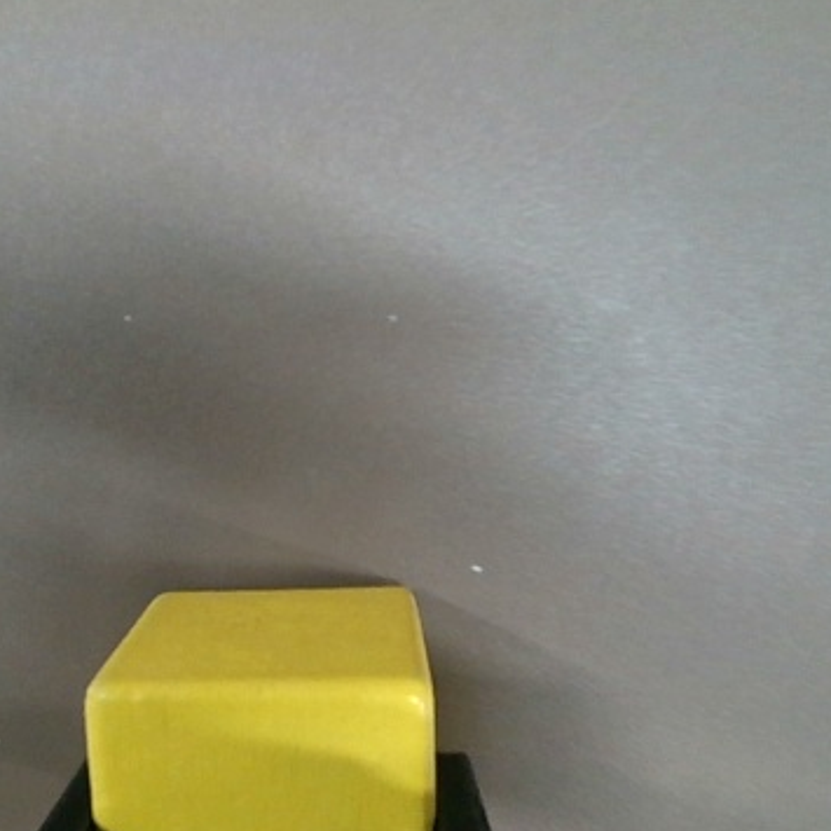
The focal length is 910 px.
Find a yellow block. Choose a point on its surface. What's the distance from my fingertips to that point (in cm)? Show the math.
Where the fingertips would meet: pixel (276, 813), depth ≈ 16.4 cm
Yellow block: pixel (261, 724), depth ≈ 12.9 cm
Ahead = object depth - fingertip depth = 12.9 - 16.4 = -3.5 cm
Right of the fingertips ≈ 0.0 cm
Down from the fingertips ≈ -2.5 cm
Distance = √(ahead² + right² + down²) = √((-3.5)² + 0.0² + (-2.5)²) = 4.3 cm
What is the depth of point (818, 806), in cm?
17.1
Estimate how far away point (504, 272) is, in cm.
16.0
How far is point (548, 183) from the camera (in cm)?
15.7
